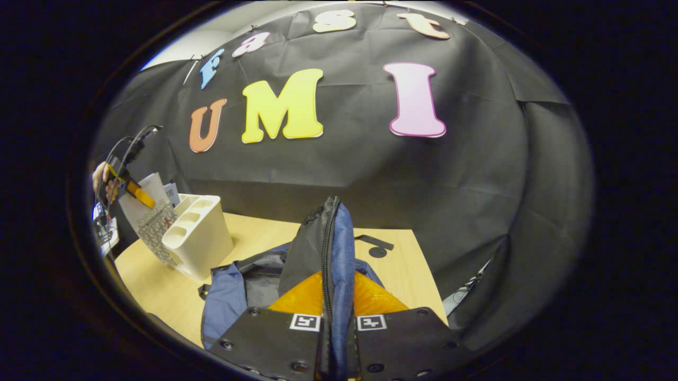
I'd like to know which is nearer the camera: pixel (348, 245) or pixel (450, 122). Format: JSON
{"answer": "pixel (348, 245)"}

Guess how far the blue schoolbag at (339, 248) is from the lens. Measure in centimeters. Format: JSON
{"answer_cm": 13.4}

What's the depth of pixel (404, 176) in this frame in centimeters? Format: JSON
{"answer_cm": 46.8}

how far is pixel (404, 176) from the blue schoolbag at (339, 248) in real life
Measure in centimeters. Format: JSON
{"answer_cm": 41.0}

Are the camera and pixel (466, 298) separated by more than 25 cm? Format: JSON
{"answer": true}

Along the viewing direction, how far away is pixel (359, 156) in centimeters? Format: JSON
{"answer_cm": 47.4}

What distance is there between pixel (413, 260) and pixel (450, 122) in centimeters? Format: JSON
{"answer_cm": 45.2}

